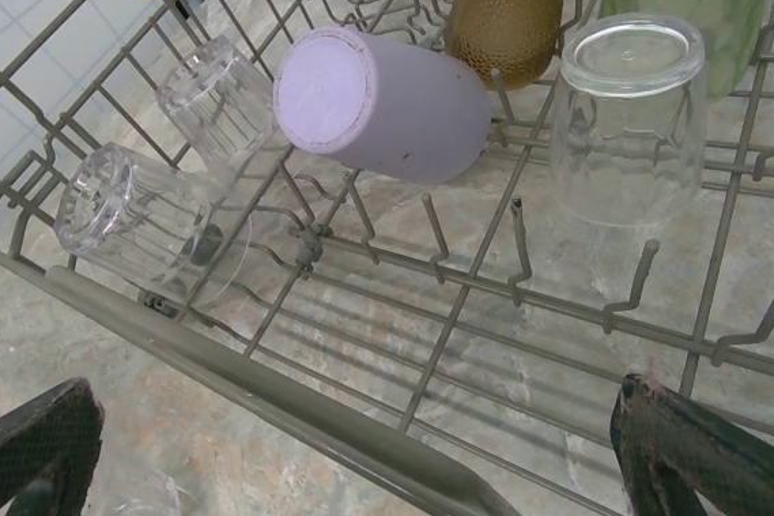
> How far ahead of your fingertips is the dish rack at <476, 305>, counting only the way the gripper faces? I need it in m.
The dish rack at <476, 305>: 0.194 m.
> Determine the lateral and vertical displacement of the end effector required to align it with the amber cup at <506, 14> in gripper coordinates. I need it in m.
The alignment correction needed for the amber cup at <506, 14> in the gripper's own frame is 0.087 m right and 0.042 m up.
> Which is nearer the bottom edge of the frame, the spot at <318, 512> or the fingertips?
The spot at <318, 512> is nearer the bottom of the frame than the fingertips.
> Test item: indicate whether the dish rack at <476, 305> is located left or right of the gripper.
Going by the photo, right.
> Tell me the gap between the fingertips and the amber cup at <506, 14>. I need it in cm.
I'd put it at 26.9 cm.
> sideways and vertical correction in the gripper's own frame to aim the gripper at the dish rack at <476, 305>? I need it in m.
The gripper should go 0.075 m right and 0.118 m down.
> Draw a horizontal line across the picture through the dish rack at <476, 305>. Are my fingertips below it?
Yes.
